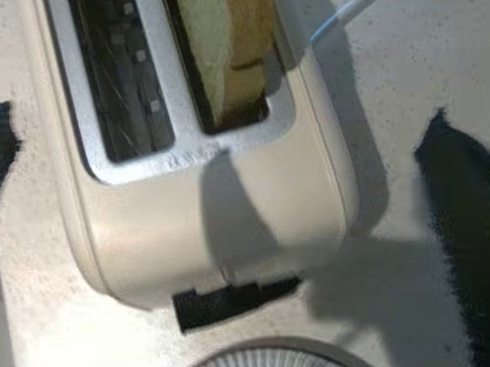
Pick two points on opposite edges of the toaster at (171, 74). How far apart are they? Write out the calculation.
Actual span ~ 12.1 cm
Edge pixels: (40, 113), (306, 35)
Span in pixels = sqrt((306 - 40)**2 + (113 - 35)**2) = 277 px
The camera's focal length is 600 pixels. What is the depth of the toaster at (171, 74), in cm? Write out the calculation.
Distance = focal length * actual span / span in pixels = 600 * 12.1 / 277 = 26.2 cm
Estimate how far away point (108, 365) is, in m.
0.397
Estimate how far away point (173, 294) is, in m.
0.261
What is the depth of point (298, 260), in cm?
25.7
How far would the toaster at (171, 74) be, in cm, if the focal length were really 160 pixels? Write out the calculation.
Distance = focal length * actual span / span in pixels = 160 * 12.1 / 277 = 7.0 cm
